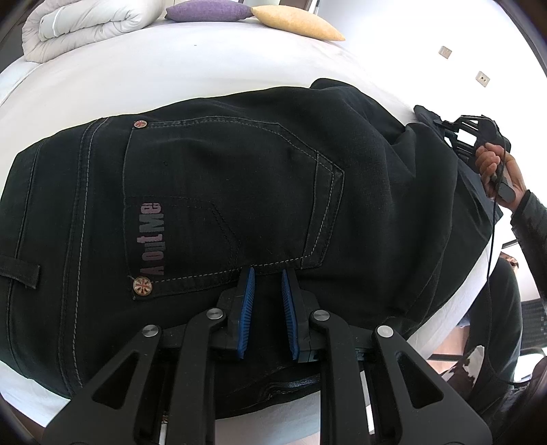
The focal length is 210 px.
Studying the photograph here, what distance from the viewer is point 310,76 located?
0.352m
